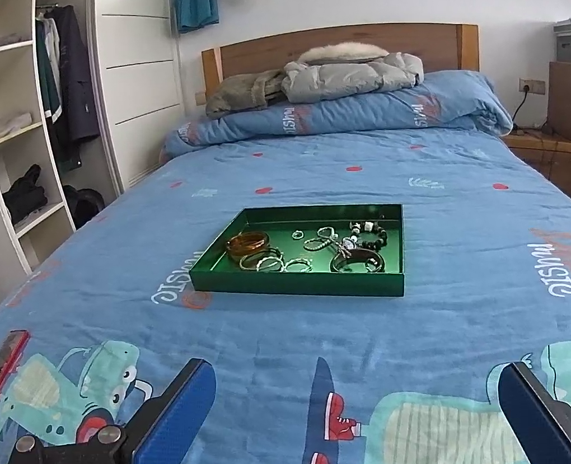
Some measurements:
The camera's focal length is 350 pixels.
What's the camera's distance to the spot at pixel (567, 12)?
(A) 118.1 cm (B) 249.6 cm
(A) 118.1 cm
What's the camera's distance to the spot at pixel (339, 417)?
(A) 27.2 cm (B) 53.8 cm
(A) 27.2 cm
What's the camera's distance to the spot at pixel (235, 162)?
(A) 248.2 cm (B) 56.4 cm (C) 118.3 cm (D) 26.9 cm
(C) 118.3 cm
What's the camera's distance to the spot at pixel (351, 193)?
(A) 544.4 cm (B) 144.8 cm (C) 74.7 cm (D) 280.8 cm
(C) 74.7 cm
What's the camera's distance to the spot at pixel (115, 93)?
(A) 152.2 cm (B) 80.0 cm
(A) 152.2 cm
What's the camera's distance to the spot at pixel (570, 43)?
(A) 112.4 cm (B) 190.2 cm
(A) 112.4 cm
